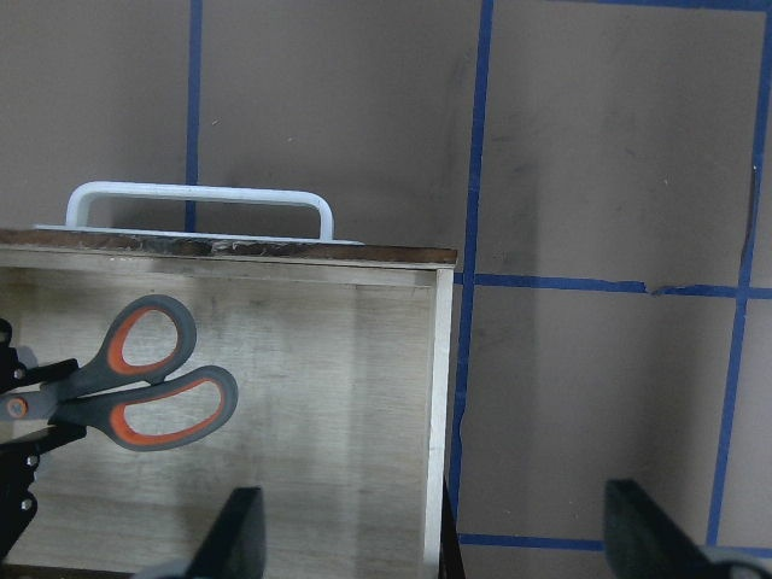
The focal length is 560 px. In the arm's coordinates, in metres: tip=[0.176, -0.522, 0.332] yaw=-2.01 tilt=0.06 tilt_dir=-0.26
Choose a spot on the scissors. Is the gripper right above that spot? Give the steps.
Scissors: at (65, 401)
Where the gripper would land: (413, 361)
Offset right in the image ≈ -0.190 m
Offset up in the image ≈ -0.003 m
Image right, in the arm's axes = (cos(yaw), sin(yaw)) = (cos(-2.01), sin(-2.01)) = (-0.425, -0.905)
Image up, in the arm's axes = (-sin(yaw), cos(yaw)) = (0.905, -0.425)
Move = offset right × image right + offset up × image up = -0.190 × (-0.425, -0.905) + (-0.003) × (0.905, -0.425) = (0.078, 0.173) m
Goal = tip + move = (0.176, -0.522) + (0.078, 0.173) = (0.254, -0.349) m
Length of the move = √(0.078² + 0.173²) = 0.190 m
Lined up (within 0.02 m)? 0.190 ≥ 0.02, so no
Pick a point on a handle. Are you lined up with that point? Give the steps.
Handle: at (103, 410)
Where the gripper would land: (413, 361)
Offset right in the image ≈ -0.167 m
Offset up in the image ≈ -0.008 m
Image right, in the arm's axes = (cos(yaw), sin(yaw)) = (cos(-2.01), sin(-2.01)) = (-0.425, -0.905)
Image up, in the arm's axes = (-sin(yaw), cos(yaw)) = (0.905, -0.425)
Move = offset right × image right + offset up × image up = -0.167 × (-0.425, -0.905) + (-0.008) × (0.905, -0.425) = (0.064, 0.155) m
Goal = tip + move = (0.176, -0.522) + (0.064, 0.155) = (0.240, -0.367) m
Length of the move = √(0.064² + 0.155²) = 0.168 m
Lined up (within 0.02 m)? 0.168 ≥ 0.02, so no
